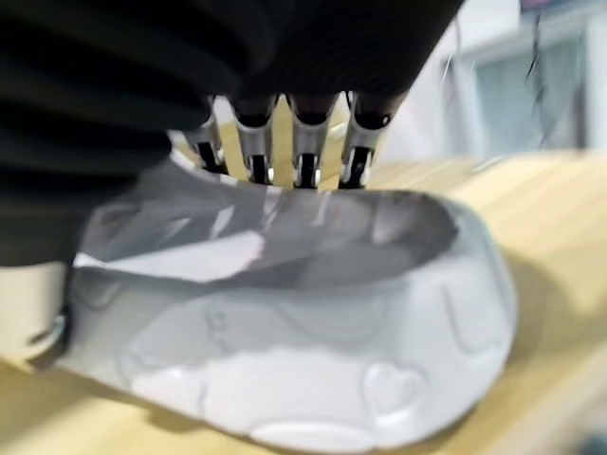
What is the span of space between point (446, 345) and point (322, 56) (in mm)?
72

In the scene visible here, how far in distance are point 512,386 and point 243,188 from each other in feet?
0.36

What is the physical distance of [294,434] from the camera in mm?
71

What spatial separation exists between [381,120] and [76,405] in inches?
5.99

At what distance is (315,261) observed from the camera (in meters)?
0.10

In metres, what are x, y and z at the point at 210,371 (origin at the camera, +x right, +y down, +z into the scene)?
(-0.020, 0.033, 0.076)

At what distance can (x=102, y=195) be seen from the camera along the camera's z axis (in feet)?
0.21

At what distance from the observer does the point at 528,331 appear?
3.87 inches

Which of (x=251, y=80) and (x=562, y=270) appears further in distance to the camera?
(x=562, y=270)

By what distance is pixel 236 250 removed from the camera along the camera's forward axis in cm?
11.0

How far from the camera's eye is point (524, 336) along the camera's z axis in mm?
98

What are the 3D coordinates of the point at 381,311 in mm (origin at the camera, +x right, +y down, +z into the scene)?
(22, 16, 71)

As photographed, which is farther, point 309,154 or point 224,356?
point 309,154

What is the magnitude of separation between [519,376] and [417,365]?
4.0 centimetres

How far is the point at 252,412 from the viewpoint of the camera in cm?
7.4

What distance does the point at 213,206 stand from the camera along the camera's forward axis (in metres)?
0.12

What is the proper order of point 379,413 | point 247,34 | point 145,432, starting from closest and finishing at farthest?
point 247,34
point 379,413
point 145,432

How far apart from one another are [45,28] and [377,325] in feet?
0.26

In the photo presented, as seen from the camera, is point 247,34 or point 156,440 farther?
point 156,440

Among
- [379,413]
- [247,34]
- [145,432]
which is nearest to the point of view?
[247,34]

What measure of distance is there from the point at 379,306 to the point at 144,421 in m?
0.09

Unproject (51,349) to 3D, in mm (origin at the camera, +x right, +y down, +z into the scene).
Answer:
(-66, 30, 83)

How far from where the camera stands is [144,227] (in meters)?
0.11
